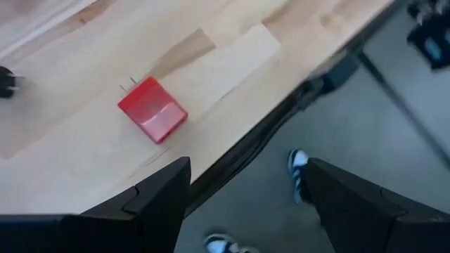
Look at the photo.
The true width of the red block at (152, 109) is 6 cm.
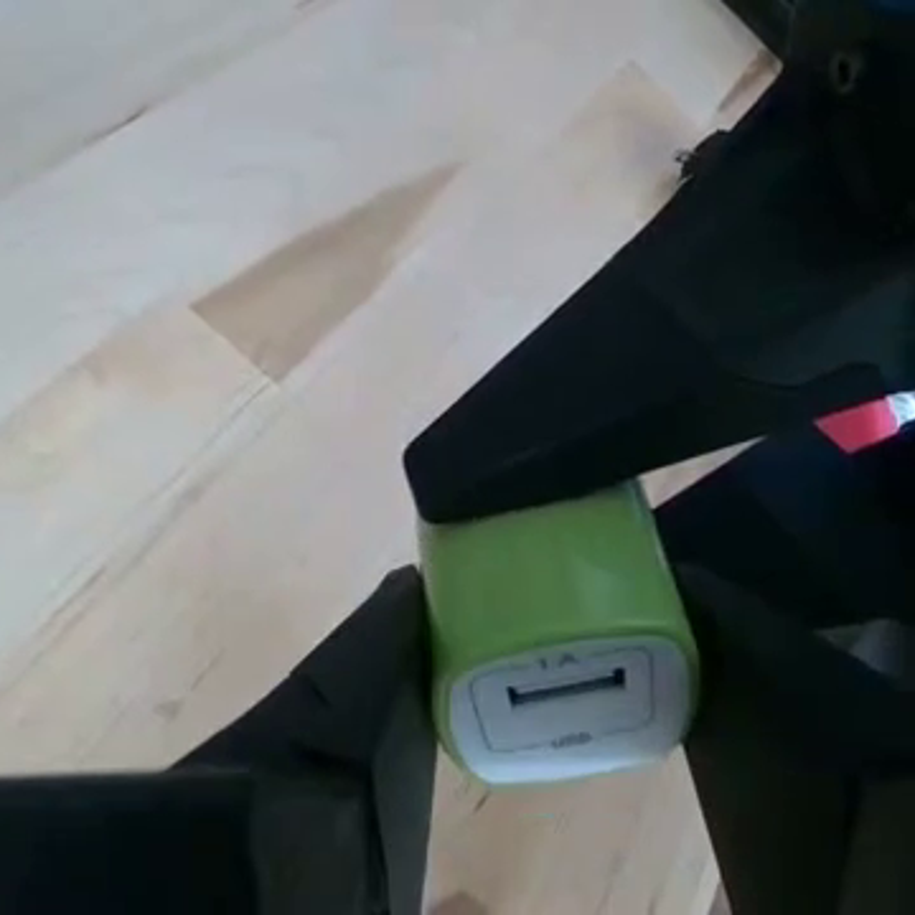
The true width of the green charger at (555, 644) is 3 cm.
